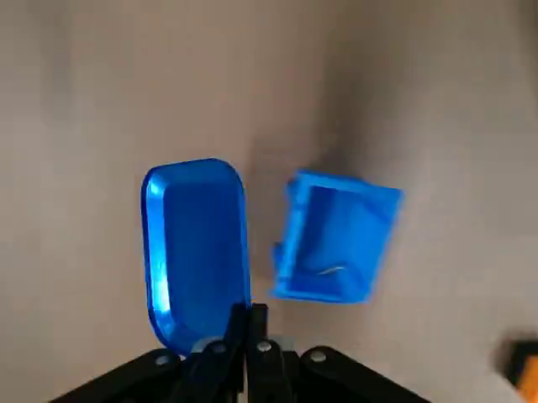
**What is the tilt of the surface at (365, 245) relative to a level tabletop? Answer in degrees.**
Roughly 90°.

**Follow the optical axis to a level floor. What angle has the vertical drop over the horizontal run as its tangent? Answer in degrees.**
Roughly 71°.

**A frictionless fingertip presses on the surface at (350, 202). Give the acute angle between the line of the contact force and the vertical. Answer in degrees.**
Roughly 0°.

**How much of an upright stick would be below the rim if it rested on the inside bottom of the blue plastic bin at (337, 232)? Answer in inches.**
Roughly 3.0 in.

